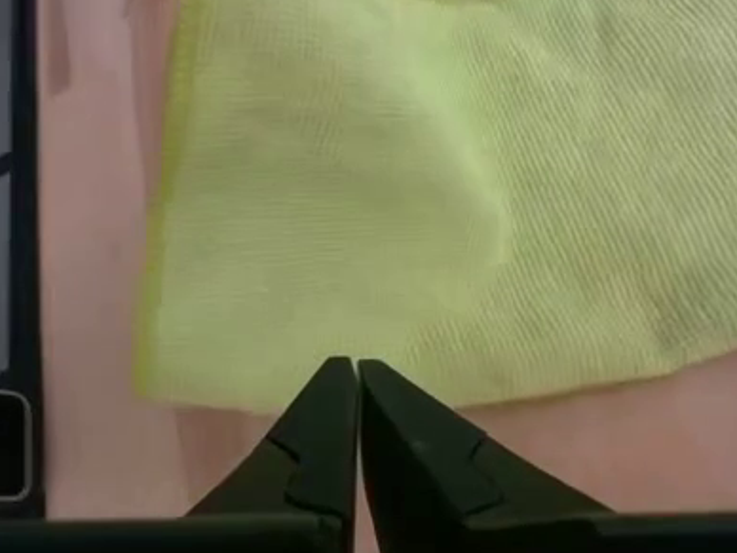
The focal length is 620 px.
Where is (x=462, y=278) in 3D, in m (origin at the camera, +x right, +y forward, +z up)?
(0.030, 0.203, -0.001)

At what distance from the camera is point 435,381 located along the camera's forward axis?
20.3 centimetres

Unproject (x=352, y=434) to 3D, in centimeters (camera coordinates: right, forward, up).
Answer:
(-0.2, 7.6, -1.9)

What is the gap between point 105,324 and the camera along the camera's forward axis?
0.838ft

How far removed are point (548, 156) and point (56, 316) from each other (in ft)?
0.70

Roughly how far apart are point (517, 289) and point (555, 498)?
14.6 centimetres

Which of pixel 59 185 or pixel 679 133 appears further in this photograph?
pixel 59 185

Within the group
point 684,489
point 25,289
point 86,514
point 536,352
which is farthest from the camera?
point 25,289

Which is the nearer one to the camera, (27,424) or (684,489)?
(684,489)

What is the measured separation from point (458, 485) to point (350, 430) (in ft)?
0.05

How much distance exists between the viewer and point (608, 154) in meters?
0.21

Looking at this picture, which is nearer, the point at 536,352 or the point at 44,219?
the point at 536,352

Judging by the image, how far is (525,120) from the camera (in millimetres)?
223

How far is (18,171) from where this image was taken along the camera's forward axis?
1.006 ft

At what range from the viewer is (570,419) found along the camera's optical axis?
0.19 metres

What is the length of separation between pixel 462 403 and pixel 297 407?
12.5 centimetres

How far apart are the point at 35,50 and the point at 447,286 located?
0.28 meters

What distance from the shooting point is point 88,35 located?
0.32 m

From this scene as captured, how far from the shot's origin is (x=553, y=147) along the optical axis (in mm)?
216

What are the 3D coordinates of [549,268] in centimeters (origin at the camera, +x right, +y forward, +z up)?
(5.7, 20.4, 0.2)

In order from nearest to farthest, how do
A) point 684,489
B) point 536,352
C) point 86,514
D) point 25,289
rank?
point 684,489 < point 536,352 < point 86,514 < point 25,289

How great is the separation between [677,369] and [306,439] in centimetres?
14.6

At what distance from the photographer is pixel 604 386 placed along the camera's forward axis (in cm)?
18.8
